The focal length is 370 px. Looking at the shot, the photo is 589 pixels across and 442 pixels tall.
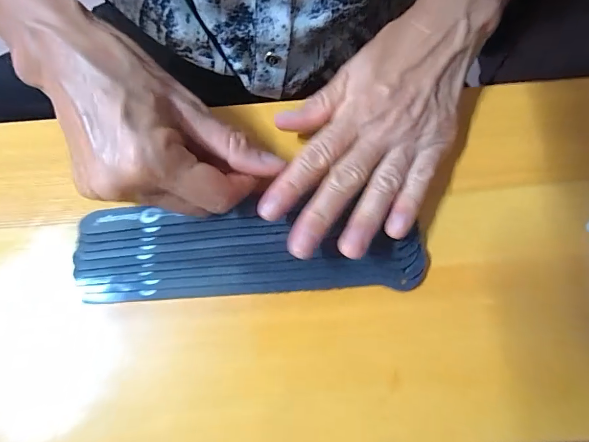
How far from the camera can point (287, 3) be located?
241 mm

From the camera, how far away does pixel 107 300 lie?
224mm

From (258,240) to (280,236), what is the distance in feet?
0.043

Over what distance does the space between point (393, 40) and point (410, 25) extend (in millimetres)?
13

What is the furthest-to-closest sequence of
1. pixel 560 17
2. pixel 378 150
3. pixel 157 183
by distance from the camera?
1. pixel 560 17
2. pixel 378 150
3. pixel 157 183

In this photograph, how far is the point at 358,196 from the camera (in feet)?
0.679

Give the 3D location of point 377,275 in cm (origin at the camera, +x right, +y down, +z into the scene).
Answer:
(4.8, 3.2, 21.3)

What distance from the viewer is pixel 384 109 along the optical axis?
21.0 centimetres

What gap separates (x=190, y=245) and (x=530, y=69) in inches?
22.59

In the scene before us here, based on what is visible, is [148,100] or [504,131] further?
[504,131]

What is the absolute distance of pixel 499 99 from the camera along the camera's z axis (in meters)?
0.245

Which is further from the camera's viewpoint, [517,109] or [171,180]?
[517,109]

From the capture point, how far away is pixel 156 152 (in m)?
0.176

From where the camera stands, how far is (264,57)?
0.903 feet

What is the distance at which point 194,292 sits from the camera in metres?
0.221

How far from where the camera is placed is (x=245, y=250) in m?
0.220

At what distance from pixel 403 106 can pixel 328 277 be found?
0.349 feet

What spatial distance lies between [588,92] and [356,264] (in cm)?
20.4

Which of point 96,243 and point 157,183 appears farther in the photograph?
point 96,243

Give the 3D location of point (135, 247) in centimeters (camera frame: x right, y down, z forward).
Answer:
(-9.3, 1.5, 22.3)

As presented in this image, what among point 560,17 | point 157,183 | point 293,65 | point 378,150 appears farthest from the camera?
point 560,17

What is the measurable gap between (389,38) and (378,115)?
5.0cm

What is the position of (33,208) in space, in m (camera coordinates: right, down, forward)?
(-0.162, -0.007, 0.241)
